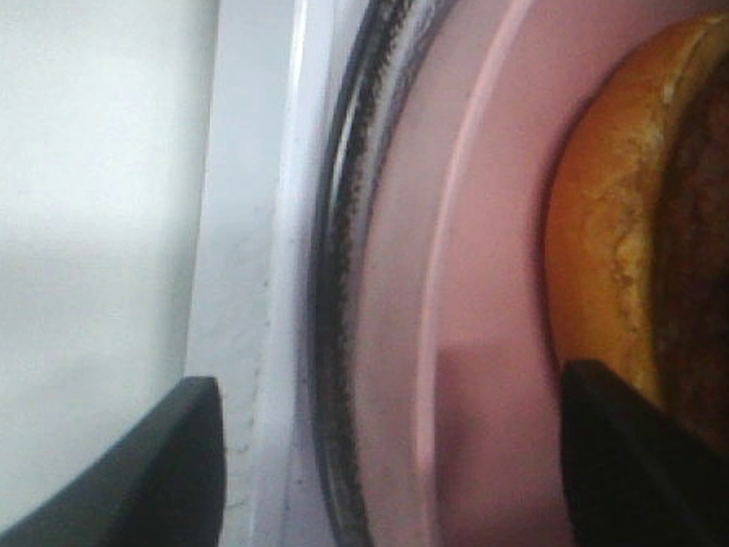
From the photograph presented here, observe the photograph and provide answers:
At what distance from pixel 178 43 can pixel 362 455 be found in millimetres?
94

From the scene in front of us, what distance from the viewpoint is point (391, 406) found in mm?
122

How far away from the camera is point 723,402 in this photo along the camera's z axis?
14.7 centimetres

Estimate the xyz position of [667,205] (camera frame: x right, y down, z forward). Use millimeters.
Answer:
(54, -12, 142)

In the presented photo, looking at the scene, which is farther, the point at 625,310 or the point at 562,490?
the point at 625,310

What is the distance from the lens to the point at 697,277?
141 millimetres

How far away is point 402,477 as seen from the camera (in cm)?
12.2

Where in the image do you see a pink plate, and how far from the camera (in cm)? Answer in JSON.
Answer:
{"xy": [497, 342], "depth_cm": 16.8}

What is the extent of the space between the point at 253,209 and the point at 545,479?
68mm

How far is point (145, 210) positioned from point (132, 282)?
1.5 cm

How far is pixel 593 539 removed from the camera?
9.5 centimetres

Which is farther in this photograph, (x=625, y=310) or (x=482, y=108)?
(x=625, y=310)

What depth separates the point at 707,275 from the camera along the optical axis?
0.14m

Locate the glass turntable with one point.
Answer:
[352, 261]

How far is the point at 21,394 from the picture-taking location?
6.30 inches

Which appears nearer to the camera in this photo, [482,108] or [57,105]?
[482,108]

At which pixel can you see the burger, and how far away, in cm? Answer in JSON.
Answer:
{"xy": [708, 261], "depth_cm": 13.9}

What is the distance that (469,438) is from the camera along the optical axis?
16.7 cm

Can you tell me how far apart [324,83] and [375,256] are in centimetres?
3.3

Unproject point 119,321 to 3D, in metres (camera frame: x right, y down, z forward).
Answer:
(-0.051, 0.010, 0.172)
